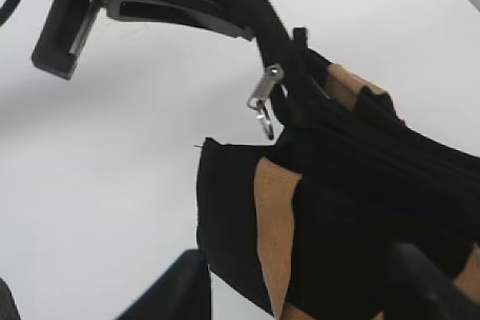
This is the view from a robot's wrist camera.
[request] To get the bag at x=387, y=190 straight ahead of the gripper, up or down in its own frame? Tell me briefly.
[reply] The gripper should go down.
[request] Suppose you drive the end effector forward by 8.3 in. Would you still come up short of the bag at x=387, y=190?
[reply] No
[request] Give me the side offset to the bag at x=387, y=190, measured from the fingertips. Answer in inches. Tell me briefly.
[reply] Probably 2.0 in right.
